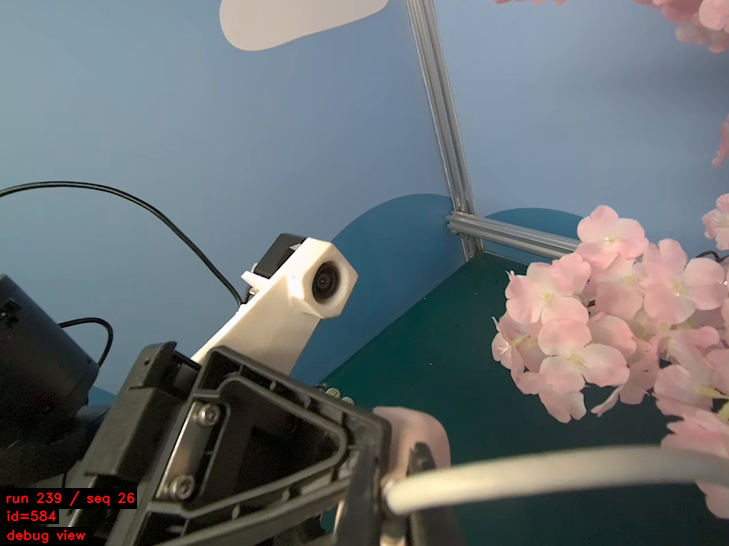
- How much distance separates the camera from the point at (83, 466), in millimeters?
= 142
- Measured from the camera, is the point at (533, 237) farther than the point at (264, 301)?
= yep
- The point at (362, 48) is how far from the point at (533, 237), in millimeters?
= 453
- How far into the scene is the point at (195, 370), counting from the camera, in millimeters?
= 166
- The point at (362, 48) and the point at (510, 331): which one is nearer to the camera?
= point at (510, 331)
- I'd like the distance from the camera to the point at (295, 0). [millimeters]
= 599
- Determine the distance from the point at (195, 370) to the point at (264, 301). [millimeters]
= 39
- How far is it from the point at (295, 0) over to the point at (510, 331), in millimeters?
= 595
